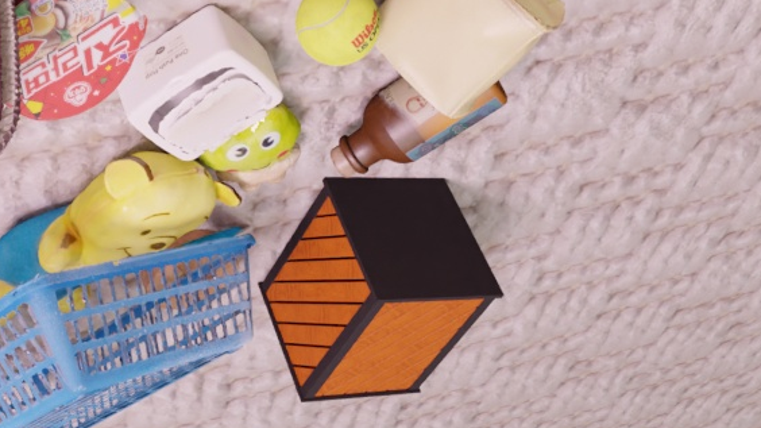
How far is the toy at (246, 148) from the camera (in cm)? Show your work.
Opposite edges: (220, 177), (300, 124)
Actual span: about 8.3 cm
Span in pixels = sqrt((300 - 220)^2 + (177 - 124)^2) = 96 px
Focal length: about 1240 px
Distance from the camera = focal length * actual span / span in pixels = 1240 * 8.3 / 96 = 107.2 cm
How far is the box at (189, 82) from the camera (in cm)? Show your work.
Opposite edges: (133, 127), (260, 43)
Actual span: about 11.9 cm
Span in pixels = sqrt((260 - 133)^2 + (127 - 43)^2) = 152 px
Distance from the camera = focal length * actual span / span in pixels = 1240 * 11.9 / 152 = 97.1 cm
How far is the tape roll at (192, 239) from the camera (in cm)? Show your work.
Opposite edges: (155, 290), (235, 226)
Actual span: about 9.9 cm
Span in pixels = sqrt((235 - 155)^2 + (290 - 226)^2) = 102 px
Distance from the camera = focal length * actual span / span in pixels = 1240 * 9.9 / 102 = 120.4 cm
